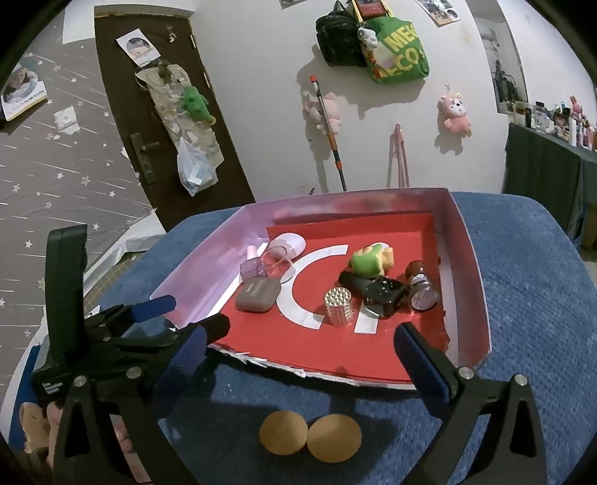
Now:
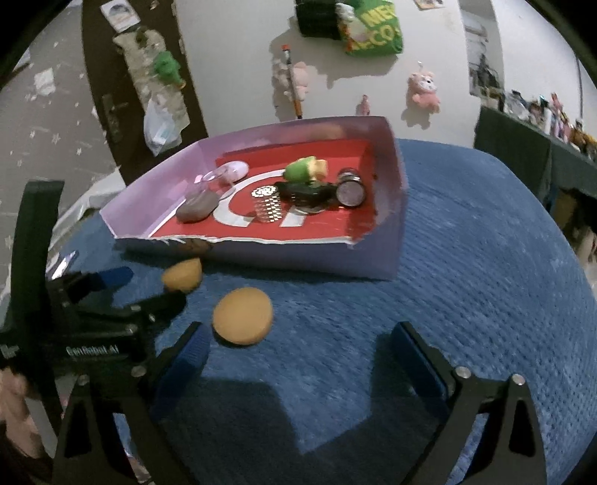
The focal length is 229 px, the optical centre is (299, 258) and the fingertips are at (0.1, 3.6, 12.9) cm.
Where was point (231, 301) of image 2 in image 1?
[323, 430]
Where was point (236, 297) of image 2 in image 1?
[327, 425]
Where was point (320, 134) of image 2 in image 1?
[379, 207]
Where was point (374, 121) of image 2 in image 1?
[435, 193]
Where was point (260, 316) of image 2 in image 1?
[349, 443]
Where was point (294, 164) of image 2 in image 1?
[362, 255]
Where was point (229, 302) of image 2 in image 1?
[319, 431]
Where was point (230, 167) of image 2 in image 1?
[286, 243]
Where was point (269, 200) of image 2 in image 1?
[343, 308]
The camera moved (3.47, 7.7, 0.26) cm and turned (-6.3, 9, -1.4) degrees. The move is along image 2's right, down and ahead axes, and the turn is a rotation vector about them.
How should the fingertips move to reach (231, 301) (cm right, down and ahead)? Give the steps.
In image 1: (323, 430)
Lens distortion: too large to triangulate
Estimated depth ~ 13.4 cm
Right of the camera = (x - centre x) * depth / focal length = (231 - 299) * 13.4 / 229 = -4.0 cm
Down from the camera = (y - centre y) * depth / focal length = (301 - 258) * 13.4 / 229 = 2.5 cm
From the fingertips = (right, down, depth) - fingertips = (-4.0, 2.5, 13.4) - (0.1, 3.6, 12.9) = (-4.1, -1.1, 0.5) cm
Between the fingers? maybe
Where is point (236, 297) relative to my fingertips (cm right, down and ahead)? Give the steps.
In image 1: (327, 425)
Lens distortion: too large to triangulate
Estimated depth ~ 13.7 cm
Right of the camera = (x - centre x) * depth / focal length = (236 - 299) * 13.7 / 229 = -3.8 cm
Down from the camera = (y - centre y) * depth / focal length = (297 - 258) * 13.7 / 229 = 2.3 cm
From the fingertips = (right, down, depth) - fingertips = (-3.8, 2.3, 13.7) - (0.1, 3.6, 12.9) = (-3.9, -1.3, 0.8) cm
Between the fingers? maybe
